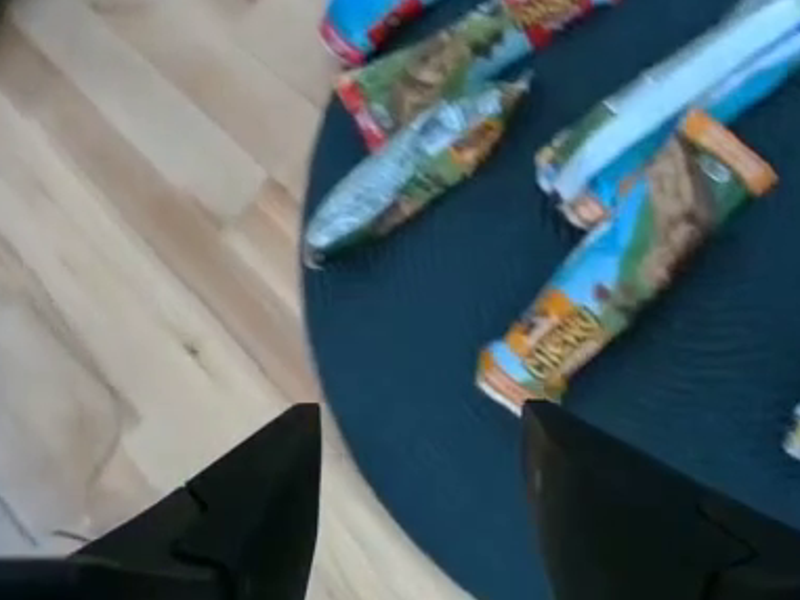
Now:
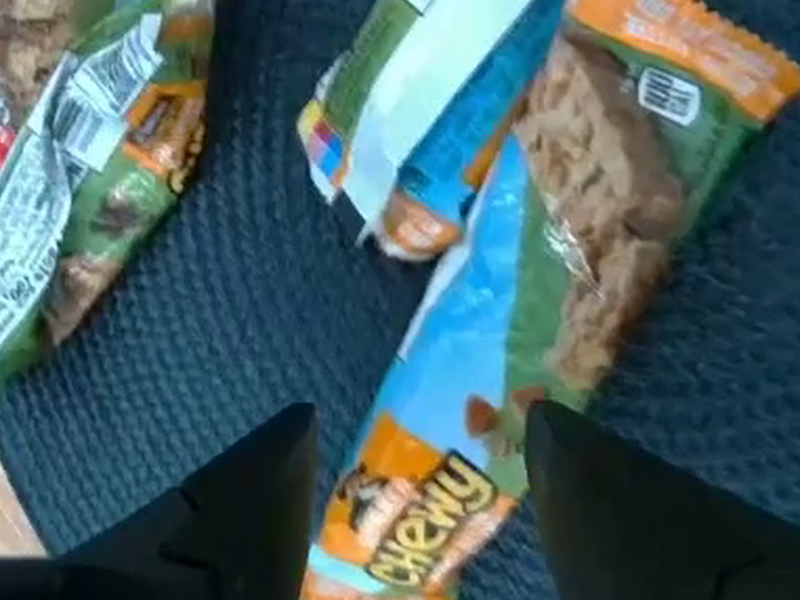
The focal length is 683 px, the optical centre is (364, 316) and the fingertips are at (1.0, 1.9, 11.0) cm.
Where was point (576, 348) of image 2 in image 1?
[652, 266]
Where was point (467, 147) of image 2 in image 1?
[621, 175]
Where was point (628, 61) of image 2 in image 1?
[701, 152]
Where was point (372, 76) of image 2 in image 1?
[585, 138]
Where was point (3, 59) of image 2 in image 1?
[402, 96]
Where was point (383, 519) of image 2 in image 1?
[541, 332]
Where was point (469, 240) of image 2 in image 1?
[612, 218]
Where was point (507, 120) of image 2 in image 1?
[643, 166]
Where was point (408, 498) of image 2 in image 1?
[556, 323]
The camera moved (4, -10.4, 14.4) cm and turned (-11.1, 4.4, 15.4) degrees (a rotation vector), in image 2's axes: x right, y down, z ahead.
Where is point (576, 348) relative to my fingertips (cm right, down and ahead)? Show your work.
In image 1: (652, 266)
Lens distortion: small
Without the rotation = (652, 266) rotated by (11.1, -4.4, -15.4) degrees = (562, 64)
Shift in y = 64 - 348 = -284 px
Pixels from centre = 64 - 316 = -252 px
Depth = (focal length · move down - pixels from centre · move ahead) / shift = (683 · (-10.4) - (-252) · 14.4) / (-284) = (-7103.2 - (-3628.8)) / (-284) = -3474.4 / (-284) = 12.2 cm
Right of the camera = (x - centre x) · depth / focal length = (576 - 364) · 12.2 / 683 = 3.8 cm
Down from the camera = (y - centre y) · depth / focal length = (348 - 316) · 12.2 / 683 = 0.6 cm
Offset = (right, down, depth) - fingertips = (3.8, 0.6, 12.2) - (1.0, 1.9, 11.0) = (2.8, -1.3, 1.2) cm
Between the fingers? no
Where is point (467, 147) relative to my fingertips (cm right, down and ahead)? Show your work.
In image 1: (621, 175)
Lens distortion: small
Without the rotation = (621, 175) rotated by (11.1, -4.4, -15.4) degrees = (512, -25)
Shift in y = -25 - 147 = -172 px
Pixels from centre = -25 - 316 = -341 px
Depth = (focal length · move down - pixels from centre · move ahead) / shift = (683 · (-10.4) - (-341) · 14.4) / (-172) = (-7103.2 - (-4910.4)) / (-172) = -2192.8 / (-172) = 12.7 cm
Right of the camera = (x - centre x) · depth / focal length = (467 - 364) · 12.7 / 683 = 1.9 cm
Down from the camera = (y - centre y) · depth / focal length = (147 - 316) · 12.7 / 683 = -3.1 cm
Offset = (right, down, depth) - fingertips = (1.9, -3.1, 12.7) - (1.0, 1.9, 11.0) = (0.9, -5.0, 1.7) cm
Between the fingers? no
